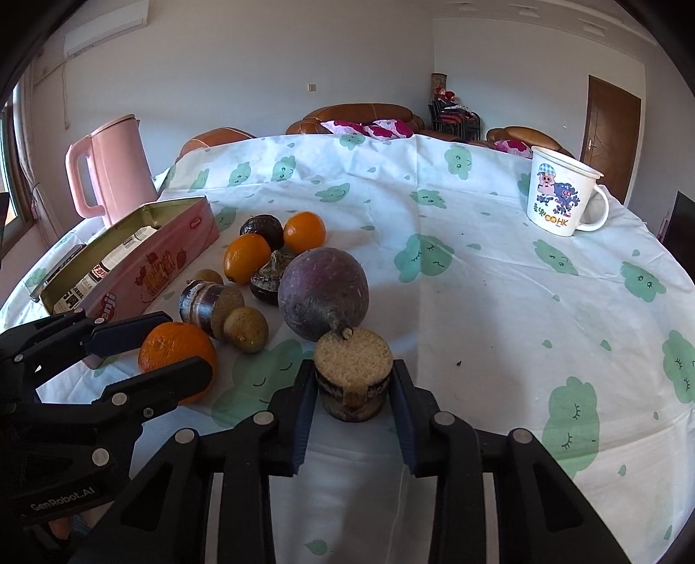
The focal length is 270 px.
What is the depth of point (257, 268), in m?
0.186
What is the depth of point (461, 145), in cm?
34.9
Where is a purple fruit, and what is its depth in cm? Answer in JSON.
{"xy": [324, 292], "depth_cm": 12.1}
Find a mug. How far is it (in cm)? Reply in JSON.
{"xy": [563, 185], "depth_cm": 21.1}
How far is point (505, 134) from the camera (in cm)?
269.7
